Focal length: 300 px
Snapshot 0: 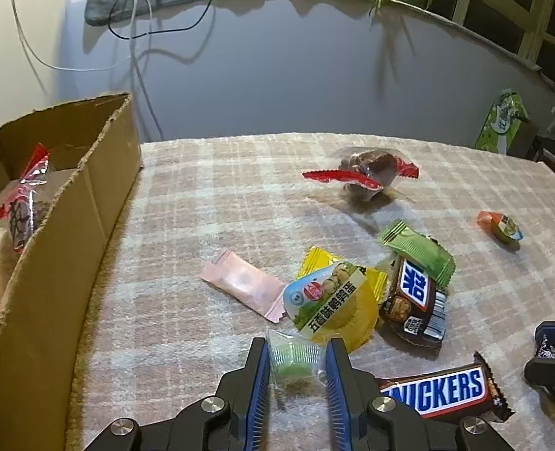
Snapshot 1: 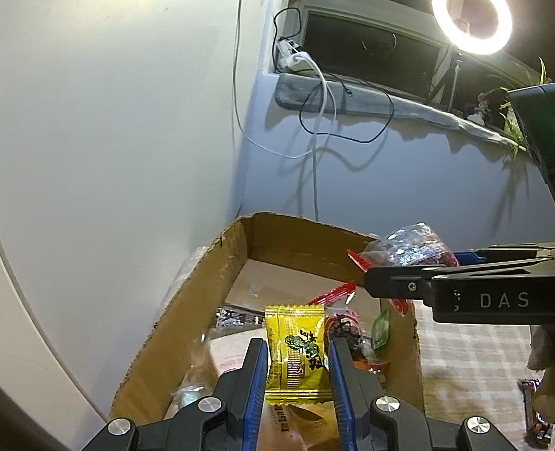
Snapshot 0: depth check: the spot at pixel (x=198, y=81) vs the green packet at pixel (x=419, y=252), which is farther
The spot at pixel (x=198, y=81).
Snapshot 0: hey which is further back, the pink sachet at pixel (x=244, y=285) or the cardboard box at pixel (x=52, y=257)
The pink sachet.
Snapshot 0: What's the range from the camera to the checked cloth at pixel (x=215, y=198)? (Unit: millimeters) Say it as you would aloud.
Two hundred six millimetres.
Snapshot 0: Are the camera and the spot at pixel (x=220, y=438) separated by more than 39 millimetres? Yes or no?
Yes.
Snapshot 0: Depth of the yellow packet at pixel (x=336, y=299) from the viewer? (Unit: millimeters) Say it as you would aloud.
One hundred thirty-one millimetres.
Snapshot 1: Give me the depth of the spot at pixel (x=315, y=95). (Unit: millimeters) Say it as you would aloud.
Six hundred fifteen millimetres.
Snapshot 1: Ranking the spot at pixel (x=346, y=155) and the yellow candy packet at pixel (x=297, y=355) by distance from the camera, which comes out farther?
The spot at pixel (x=346, y=155).
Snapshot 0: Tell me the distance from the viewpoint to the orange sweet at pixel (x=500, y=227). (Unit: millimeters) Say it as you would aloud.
One hundred ninety-four millimetres.
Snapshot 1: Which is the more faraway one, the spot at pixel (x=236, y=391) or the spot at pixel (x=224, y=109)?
The spot at pixel (x=224, y=109).
